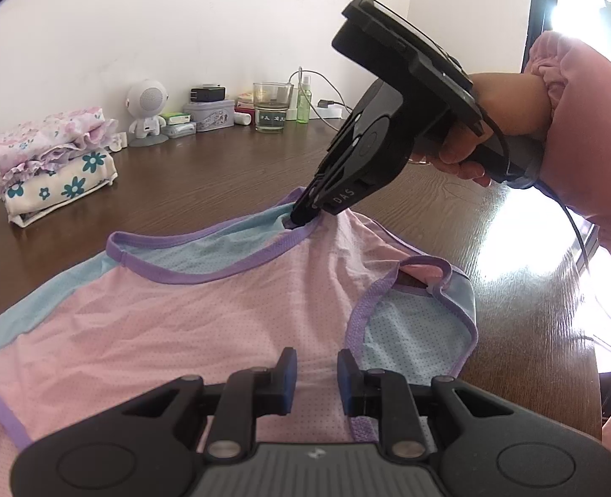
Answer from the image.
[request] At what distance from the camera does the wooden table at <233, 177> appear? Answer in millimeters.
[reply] 395 millimeters or so.
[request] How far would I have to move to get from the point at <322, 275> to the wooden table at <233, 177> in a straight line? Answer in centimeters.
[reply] Roughly 23.1 centimeters.
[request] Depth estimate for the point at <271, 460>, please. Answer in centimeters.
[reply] The depth is 5.1 centimeters.
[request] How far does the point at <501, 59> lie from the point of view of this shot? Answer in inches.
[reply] Close to 42.2 inches.
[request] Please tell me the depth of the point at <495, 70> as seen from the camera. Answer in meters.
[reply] Maybe 1.116 meters.
